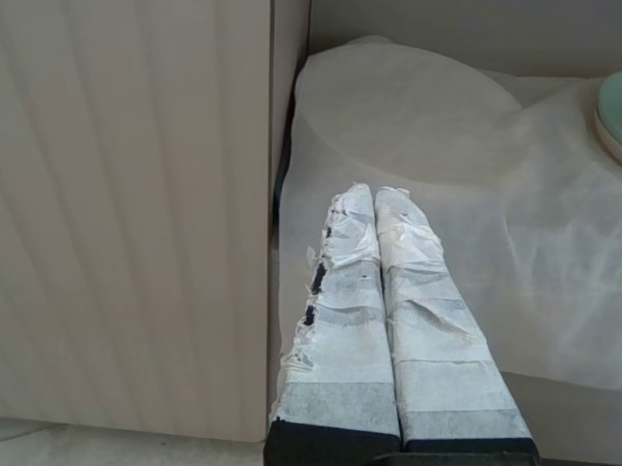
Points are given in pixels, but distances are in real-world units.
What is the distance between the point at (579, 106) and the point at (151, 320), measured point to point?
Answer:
Approximately 0.486 m
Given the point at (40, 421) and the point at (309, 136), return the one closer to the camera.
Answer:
The point at (309, 136)
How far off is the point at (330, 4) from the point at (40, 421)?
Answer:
Approximately 0.681 m
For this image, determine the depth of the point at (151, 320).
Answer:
Approximately 0.493 m
